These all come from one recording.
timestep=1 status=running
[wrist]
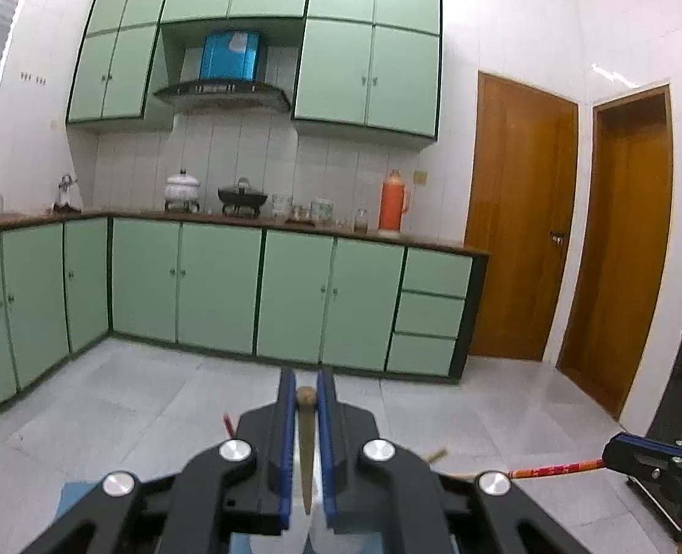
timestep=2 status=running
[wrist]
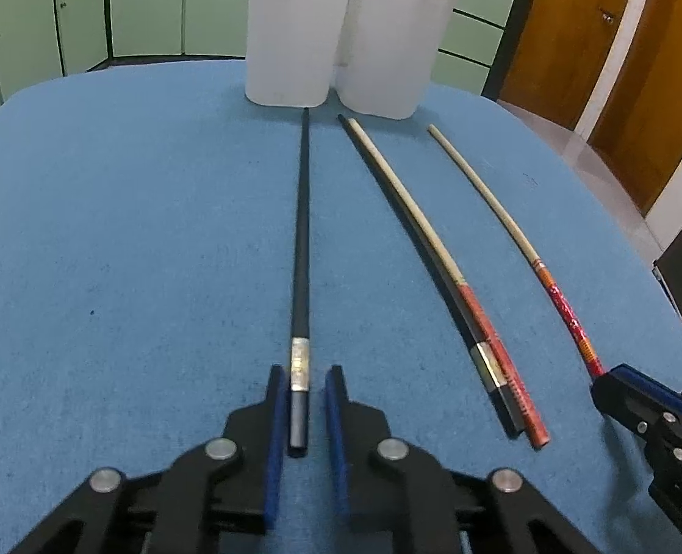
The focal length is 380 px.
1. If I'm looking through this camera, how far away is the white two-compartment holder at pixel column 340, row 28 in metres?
0.23 m.
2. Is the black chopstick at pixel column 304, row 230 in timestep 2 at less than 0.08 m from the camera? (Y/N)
N.
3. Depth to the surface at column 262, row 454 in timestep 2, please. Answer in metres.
0.08 m.
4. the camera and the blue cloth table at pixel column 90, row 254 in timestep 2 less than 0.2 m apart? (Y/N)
Y.
